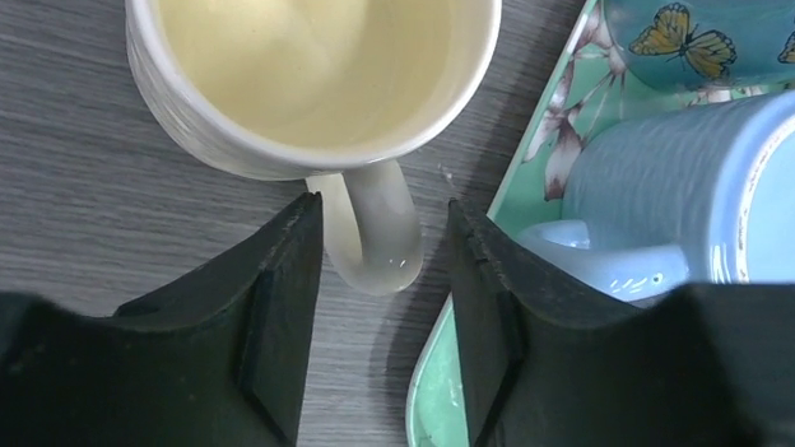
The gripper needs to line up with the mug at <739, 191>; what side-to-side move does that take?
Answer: Right: 4.3in.
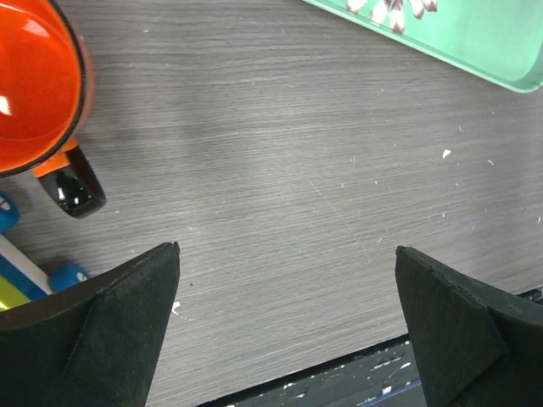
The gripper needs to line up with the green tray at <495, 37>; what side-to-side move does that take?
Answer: Right: 7.5in.
